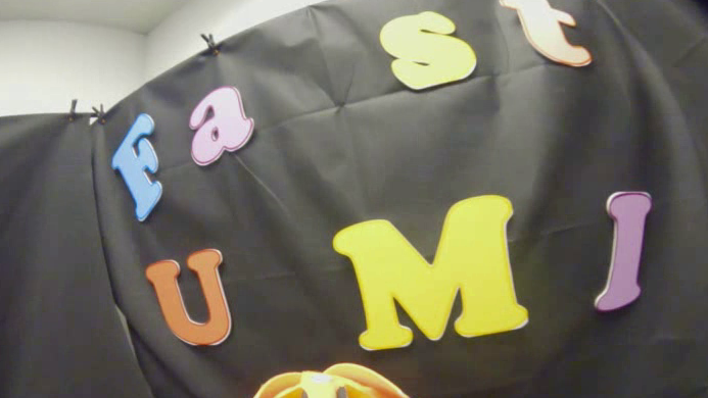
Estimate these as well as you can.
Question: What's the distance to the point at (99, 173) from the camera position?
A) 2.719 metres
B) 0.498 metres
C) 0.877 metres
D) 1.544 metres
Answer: C

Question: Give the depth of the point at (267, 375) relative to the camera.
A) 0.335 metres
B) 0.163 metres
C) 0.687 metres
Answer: C

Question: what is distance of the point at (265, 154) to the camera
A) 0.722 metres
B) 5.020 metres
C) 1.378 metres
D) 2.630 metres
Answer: A

